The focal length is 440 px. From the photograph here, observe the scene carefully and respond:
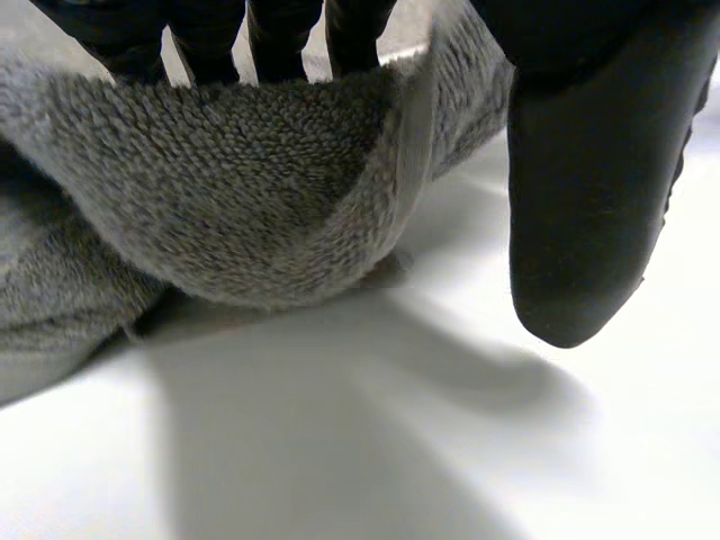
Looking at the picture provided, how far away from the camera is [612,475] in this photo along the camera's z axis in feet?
0.60

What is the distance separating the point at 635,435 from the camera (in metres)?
0.20

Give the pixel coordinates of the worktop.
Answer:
[451, 449]

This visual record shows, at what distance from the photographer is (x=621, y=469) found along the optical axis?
18.5cm

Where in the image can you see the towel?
[248,203]
